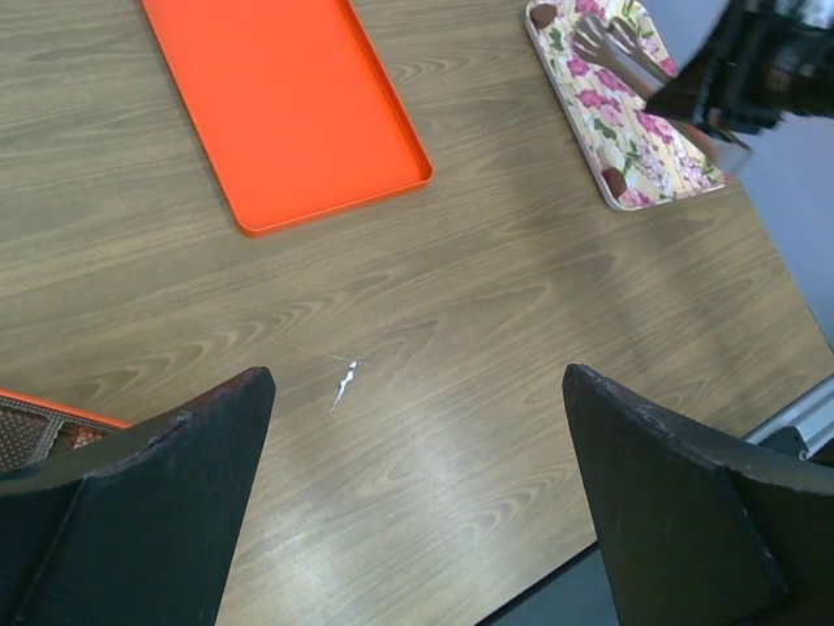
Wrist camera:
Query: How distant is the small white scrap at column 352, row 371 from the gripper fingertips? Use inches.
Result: 12.0 inches
